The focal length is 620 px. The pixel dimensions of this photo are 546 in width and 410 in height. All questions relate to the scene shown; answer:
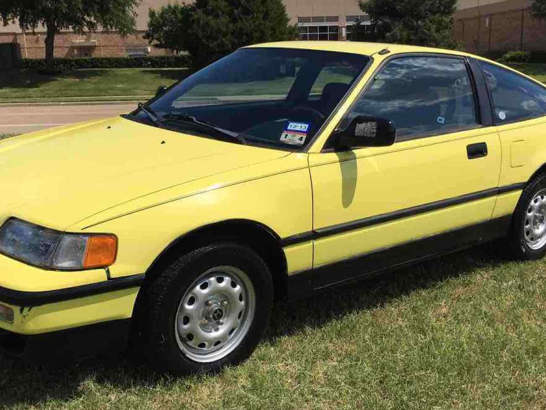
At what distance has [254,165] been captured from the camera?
3.10 meters

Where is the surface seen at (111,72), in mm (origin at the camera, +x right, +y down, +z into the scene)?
(-8904, -7324, 33999)

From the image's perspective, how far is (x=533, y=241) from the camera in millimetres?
4900

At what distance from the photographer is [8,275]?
2552mm

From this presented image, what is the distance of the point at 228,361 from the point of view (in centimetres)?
319

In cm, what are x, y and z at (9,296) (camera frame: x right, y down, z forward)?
(-107, 37, 250)

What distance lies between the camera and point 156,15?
43.8 metres

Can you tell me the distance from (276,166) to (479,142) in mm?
1682

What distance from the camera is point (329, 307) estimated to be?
403 centimetres

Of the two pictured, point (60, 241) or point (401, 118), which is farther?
point (401, 118)

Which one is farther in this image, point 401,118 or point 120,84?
point 120,84

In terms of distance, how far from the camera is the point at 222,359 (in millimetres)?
3167

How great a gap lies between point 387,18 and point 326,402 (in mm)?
33688

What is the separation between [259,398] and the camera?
2.98 metres

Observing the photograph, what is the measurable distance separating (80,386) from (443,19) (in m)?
34.1

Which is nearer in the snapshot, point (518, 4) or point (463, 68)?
point (463, 68)

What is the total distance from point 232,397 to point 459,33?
196 feet

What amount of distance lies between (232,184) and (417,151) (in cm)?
134

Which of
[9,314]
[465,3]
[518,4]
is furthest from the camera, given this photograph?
[465,3]

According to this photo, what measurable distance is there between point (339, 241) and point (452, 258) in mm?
1914

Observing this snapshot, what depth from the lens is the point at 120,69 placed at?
3748cm

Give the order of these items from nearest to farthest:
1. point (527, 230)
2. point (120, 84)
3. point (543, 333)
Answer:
point (543, 333) → point (527, 230) → point (120, 84)

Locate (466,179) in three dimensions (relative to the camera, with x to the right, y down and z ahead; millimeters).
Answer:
(1242, -162, 4037)
